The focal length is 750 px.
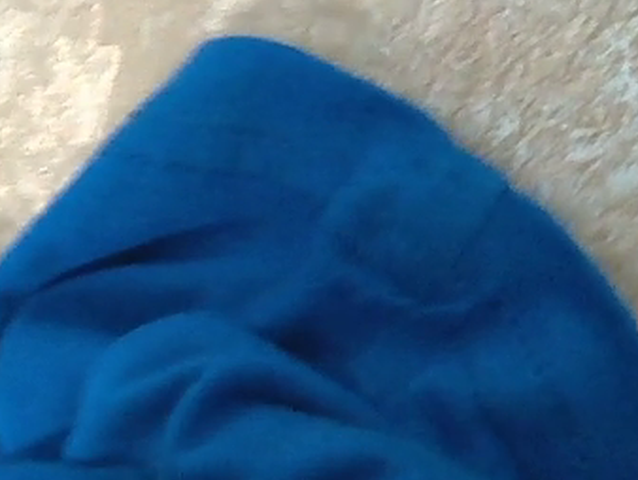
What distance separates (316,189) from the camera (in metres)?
0.092

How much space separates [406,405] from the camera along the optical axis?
85 millimetres

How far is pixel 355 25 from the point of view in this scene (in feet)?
0.320

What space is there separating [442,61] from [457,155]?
0.012 metres

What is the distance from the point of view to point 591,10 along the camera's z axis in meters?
0.085

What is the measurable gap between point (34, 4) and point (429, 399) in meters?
0.095

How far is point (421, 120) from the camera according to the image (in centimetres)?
9.1

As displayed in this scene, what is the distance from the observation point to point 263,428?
0.256ft

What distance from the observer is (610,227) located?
84 mm

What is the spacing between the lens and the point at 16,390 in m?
0.099

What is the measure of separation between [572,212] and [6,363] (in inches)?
2.97

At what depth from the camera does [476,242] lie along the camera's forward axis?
8.4 centimetres

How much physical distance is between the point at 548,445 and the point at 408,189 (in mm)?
31

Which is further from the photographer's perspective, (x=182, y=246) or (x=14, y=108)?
(x=14, y=108)

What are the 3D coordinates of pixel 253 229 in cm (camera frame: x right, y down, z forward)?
(-0.8, -0.1, 9.4)

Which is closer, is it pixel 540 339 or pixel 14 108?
pixel 540 339

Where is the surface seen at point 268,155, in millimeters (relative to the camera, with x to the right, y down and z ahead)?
(-6, -10, 93)

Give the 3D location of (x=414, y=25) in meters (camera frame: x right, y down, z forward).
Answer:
(0.011, -0.025, 0.094)

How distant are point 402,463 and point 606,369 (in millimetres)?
23

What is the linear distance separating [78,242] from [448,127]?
1.97 inches
